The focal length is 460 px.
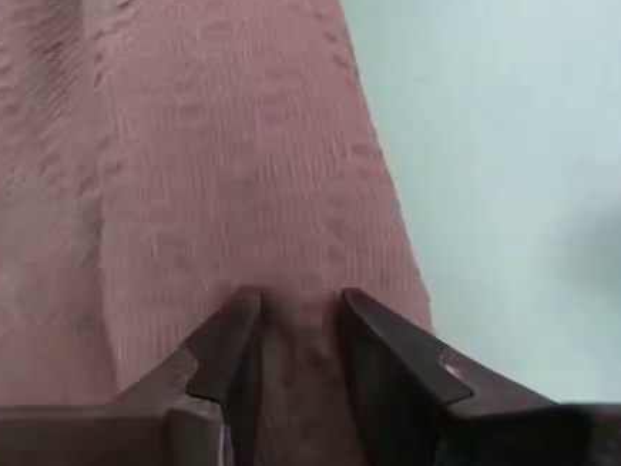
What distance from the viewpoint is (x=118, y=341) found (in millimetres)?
111

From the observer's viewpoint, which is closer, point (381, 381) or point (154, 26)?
point (381, 381)

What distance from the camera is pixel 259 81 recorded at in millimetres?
120

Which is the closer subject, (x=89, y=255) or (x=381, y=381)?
(x=381, y=381)

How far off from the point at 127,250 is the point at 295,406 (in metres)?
0.057

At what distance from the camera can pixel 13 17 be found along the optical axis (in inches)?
5.01

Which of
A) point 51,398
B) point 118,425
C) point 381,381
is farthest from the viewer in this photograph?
point 51,398

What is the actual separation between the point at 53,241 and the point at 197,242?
0.042m

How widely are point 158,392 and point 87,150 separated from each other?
86 millimetres

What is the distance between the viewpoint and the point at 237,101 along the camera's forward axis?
4.68 inches

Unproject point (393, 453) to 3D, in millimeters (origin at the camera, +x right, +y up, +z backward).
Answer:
(13, -36, -76)

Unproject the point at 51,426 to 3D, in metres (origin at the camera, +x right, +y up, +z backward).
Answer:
(-0.020, -0.015, -0.033)

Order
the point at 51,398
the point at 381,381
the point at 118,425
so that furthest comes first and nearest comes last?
the point at 51,398 → the point at 381,381 → the point at 118,425

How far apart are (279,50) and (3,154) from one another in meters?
0.084

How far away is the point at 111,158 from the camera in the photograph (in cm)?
11.8

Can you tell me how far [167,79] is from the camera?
0.398 feet

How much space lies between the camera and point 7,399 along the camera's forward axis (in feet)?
0.357

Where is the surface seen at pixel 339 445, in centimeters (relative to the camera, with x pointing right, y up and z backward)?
(0.6, -4.7, -10.2)

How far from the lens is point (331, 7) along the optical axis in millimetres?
129

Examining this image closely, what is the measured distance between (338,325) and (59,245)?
0.254ft

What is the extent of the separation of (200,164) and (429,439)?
0.083 metres

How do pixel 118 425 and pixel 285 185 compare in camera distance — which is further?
pixel 285 185

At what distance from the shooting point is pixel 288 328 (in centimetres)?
10.8
